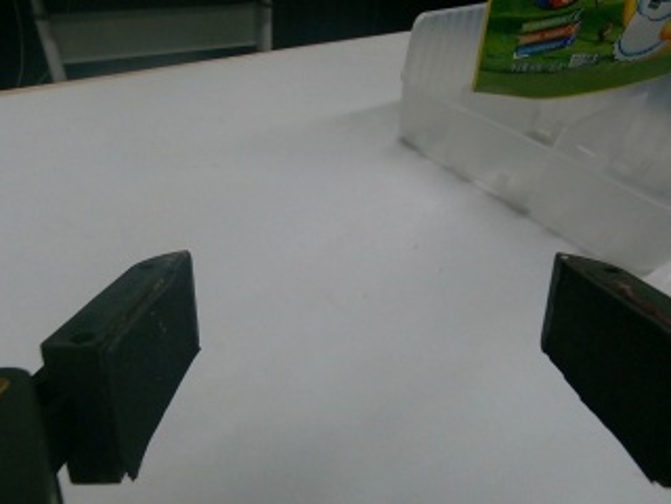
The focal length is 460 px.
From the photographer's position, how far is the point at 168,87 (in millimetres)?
412

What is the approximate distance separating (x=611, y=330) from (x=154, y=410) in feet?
0.260

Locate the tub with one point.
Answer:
(598,158)

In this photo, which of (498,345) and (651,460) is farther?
(498,345)

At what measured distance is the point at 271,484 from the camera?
0.554 ft

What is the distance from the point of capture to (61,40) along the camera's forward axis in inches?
54.35

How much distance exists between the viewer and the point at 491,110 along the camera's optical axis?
1.220 ft

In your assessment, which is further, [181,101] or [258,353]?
[181,101]

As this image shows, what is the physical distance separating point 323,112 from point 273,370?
26.8cm

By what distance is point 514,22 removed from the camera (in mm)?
284

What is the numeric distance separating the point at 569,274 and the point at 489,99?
1.011ft

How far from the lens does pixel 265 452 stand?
0.177 m

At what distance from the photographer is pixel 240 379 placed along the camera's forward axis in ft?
0.655

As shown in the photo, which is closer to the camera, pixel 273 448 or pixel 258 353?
pixel 273 448

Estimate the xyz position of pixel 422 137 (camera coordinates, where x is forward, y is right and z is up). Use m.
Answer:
(0.355, 0.068, 0.089)

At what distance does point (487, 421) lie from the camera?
19.8cm

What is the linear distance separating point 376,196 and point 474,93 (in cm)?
11.7

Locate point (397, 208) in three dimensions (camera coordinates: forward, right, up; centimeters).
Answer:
(30.7, 4.1, 2.9)
